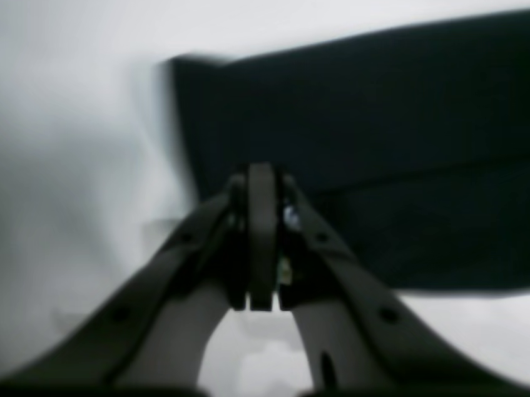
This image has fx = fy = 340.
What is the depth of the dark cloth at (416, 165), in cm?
18.5
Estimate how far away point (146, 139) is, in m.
0.207
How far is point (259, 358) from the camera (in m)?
0.216
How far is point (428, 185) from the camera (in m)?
0.185
